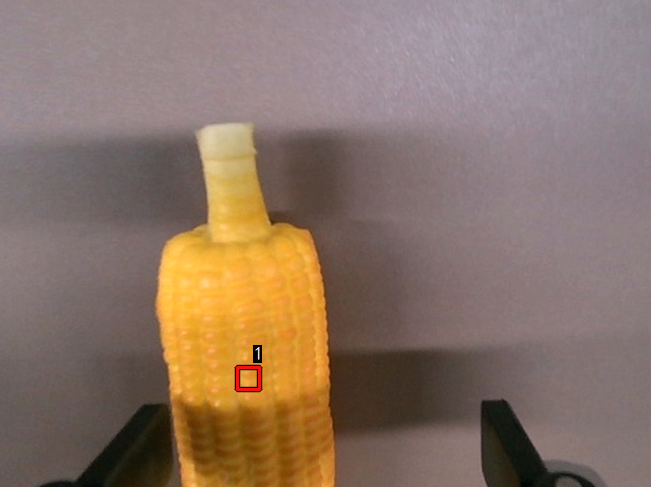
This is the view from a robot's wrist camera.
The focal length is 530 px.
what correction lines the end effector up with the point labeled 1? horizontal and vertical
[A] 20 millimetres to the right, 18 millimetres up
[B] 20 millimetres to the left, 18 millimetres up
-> B
